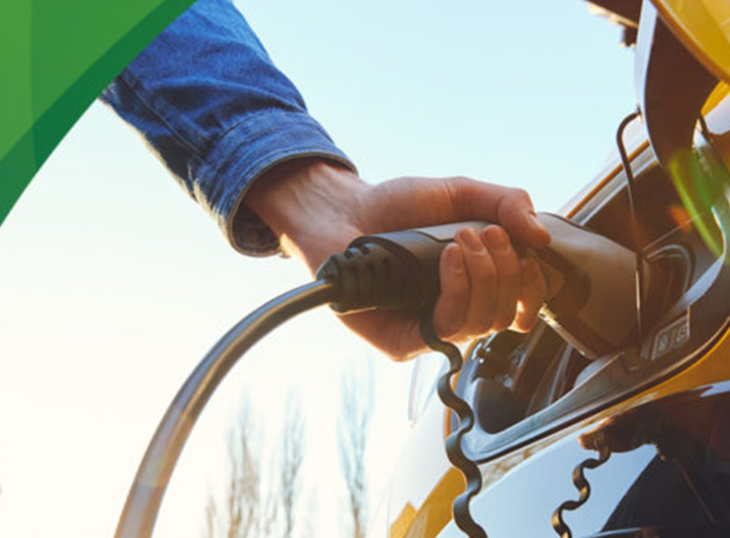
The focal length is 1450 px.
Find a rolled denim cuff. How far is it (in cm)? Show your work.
Location: (251, 164)
Endpoints: (219, 225), (301, 113)
Apparent size = √((301 − 219)² + (225 − 113)²) = 139 px
Physical size ≈ 10.2 cm
Distance from the camera = focal length × physical size ÷ apparent size = 1450 × 10.2 ÷ 139 = 106.4 cm
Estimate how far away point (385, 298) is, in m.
0.856
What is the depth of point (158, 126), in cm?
112.5
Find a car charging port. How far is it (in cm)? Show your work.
Location: (666, 281)
Endpoints: (648, 327), (679, 245)
Apparent size = √((679 − 648)² + (327 − 245)²) = 88 px
Physical size ≈ 5.3 cm
Distance from the camera = focal length × physical size ÷ apparent size = 1450 × 5.3 ÷ 88 = 87.3 cm
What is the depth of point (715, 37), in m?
0.651
